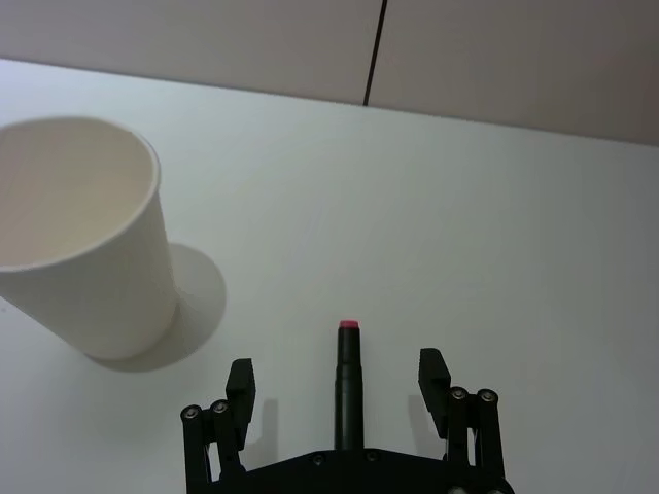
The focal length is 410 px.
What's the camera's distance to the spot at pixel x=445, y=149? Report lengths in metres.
Estimated at 0.390 m.

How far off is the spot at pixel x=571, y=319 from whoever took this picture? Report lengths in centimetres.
Roughly 29.4 cm from the viewpoint.

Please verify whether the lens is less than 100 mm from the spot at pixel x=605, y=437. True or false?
false

